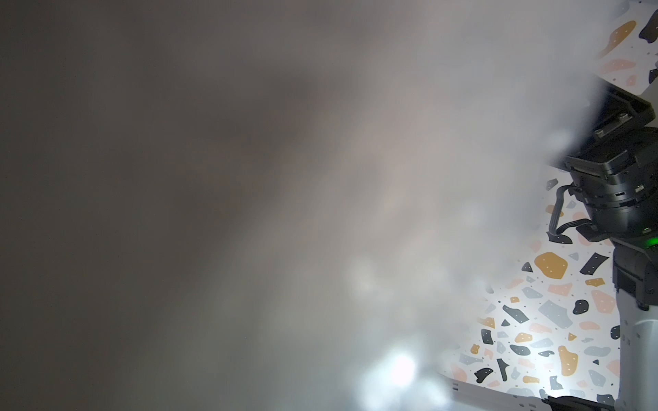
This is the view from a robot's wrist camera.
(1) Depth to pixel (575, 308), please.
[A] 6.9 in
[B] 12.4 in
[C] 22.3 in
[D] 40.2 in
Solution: C
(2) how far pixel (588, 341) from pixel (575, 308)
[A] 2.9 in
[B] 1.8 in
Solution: A
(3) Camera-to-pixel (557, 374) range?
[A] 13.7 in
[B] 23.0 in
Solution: B
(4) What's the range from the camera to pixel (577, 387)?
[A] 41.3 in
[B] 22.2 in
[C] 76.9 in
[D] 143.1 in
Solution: B
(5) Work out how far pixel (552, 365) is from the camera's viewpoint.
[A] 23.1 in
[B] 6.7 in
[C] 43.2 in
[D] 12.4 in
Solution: A
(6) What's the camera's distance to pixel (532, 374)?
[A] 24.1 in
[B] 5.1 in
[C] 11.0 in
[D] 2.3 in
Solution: A
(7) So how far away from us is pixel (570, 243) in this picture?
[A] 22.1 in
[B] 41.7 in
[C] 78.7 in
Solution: A
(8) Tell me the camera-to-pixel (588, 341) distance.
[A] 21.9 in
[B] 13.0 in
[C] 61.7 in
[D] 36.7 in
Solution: A
